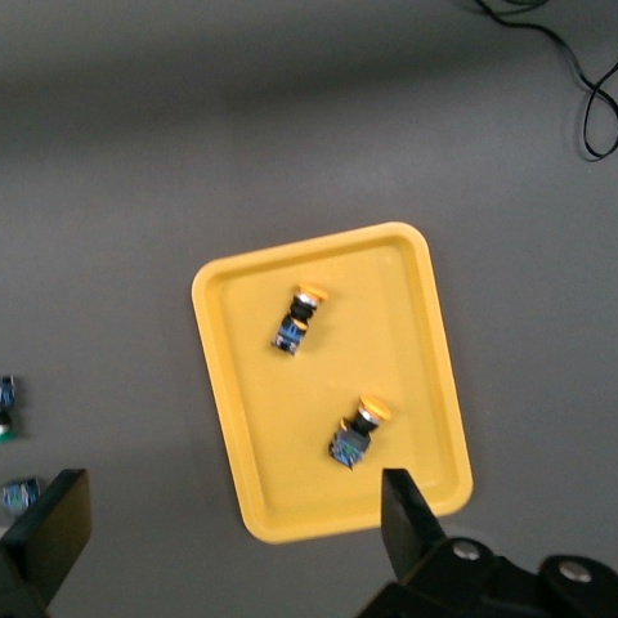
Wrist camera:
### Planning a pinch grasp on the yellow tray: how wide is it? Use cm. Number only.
26

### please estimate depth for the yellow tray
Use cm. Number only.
58

